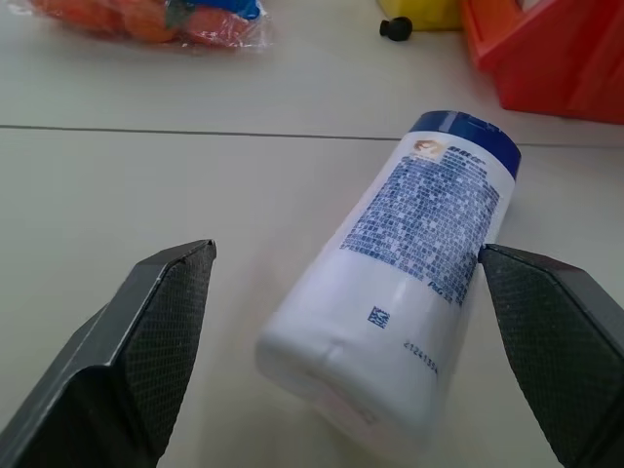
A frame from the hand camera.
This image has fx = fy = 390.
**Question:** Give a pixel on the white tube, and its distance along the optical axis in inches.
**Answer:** (415, 272), 4.0 inches

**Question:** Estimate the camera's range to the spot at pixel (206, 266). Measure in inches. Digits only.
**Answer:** 3.8

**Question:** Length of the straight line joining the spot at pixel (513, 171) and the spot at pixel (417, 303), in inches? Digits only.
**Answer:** 3.1

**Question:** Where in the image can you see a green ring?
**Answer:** Not in frame.

